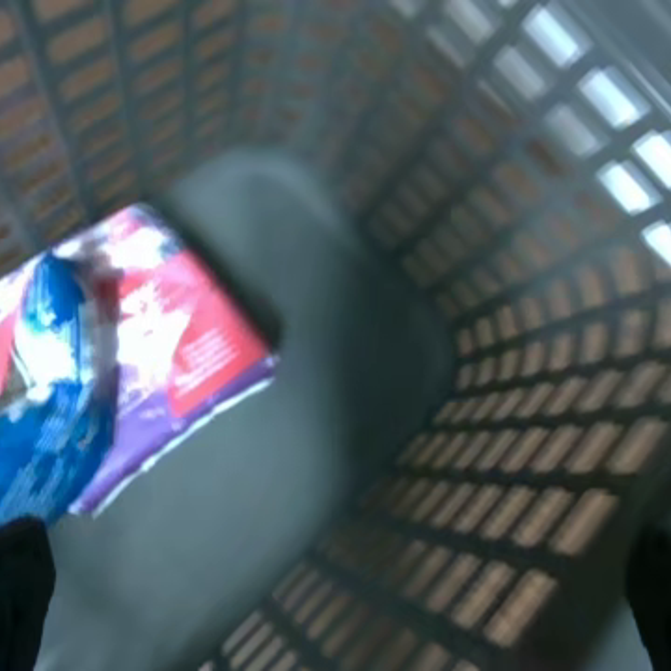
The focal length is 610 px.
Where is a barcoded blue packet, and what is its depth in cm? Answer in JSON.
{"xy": [47, 440], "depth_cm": 27.3}
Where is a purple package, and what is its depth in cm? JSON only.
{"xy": [196, 362], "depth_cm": 32.7}
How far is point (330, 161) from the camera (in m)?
0.388
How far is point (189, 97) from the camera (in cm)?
32.5
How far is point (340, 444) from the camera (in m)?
0.394
